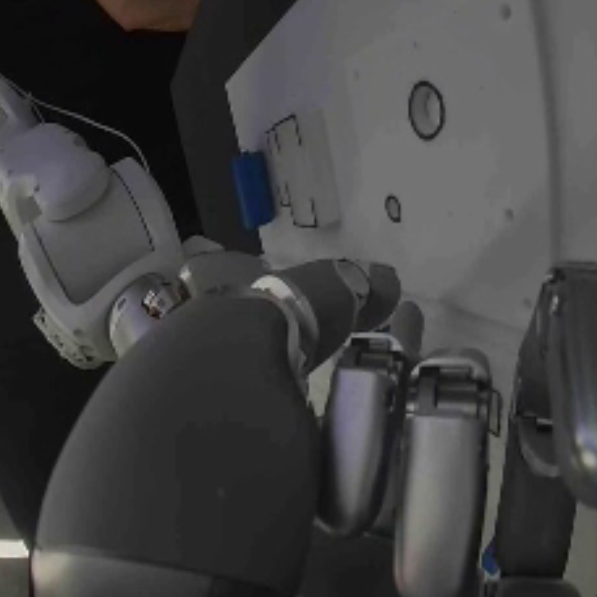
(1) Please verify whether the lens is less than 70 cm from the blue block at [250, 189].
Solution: yes
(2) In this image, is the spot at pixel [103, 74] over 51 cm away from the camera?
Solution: yes
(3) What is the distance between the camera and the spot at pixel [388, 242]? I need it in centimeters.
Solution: 20.2 cm
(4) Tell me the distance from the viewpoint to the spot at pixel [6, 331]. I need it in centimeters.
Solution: 83.7 cm
